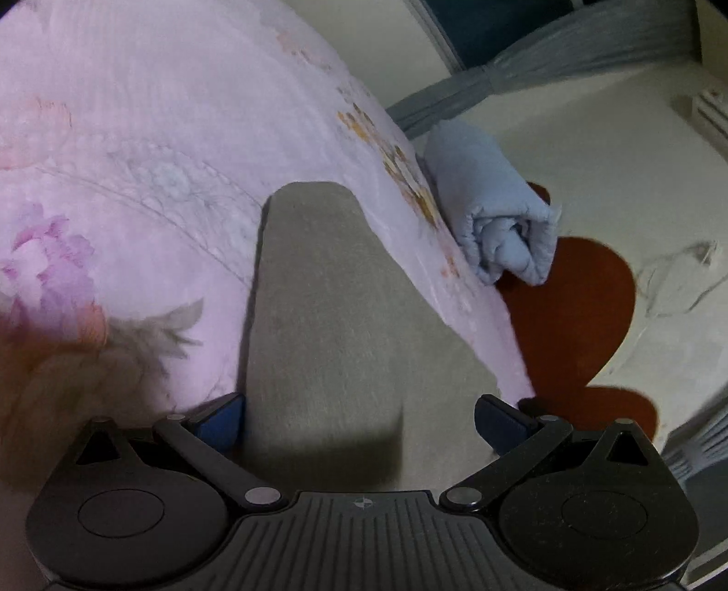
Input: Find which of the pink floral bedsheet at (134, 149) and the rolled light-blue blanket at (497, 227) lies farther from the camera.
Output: The rolled light-blue blanket
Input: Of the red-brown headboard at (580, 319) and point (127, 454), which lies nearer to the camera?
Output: Point (127, 454)
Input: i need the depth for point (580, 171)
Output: 138.4 centimetres
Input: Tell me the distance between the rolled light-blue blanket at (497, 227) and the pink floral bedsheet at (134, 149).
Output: 101.4 centimetres
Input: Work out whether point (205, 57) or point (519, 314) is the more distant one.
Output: Point (519, 314)
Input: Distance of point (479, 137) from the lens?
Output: 112.7 centimetres
